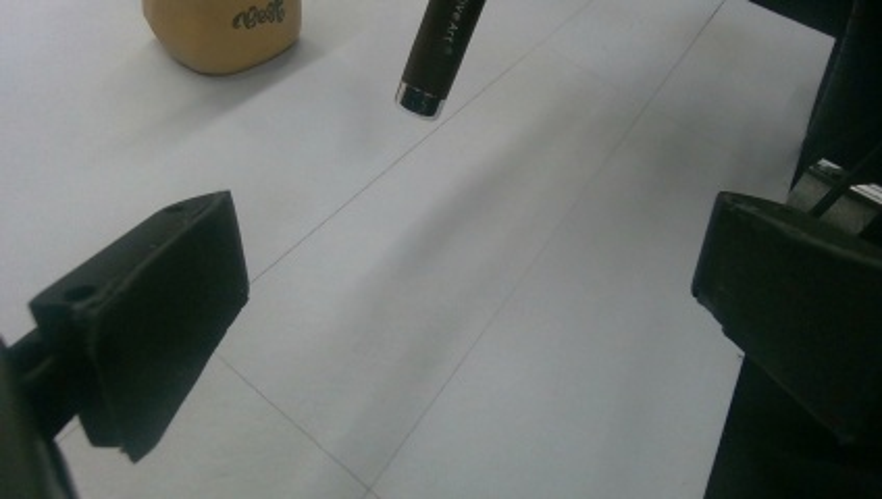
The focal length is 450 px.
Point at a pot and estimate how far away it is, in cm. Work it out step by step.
Pixel: (223, 32)
Edges: (157, 37), (298, 37)
Span in pixels = 298 - 157 = 141 px
Physical span ~ 7.6 cm
Distance from the camera = focal length * physical span / span in pixels = 450 * 7.6 / 141 = 24.3 cm
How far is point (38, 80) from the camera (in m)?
0.237
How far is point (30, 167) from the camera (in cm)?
20.7
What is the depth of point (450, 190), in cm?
24.3
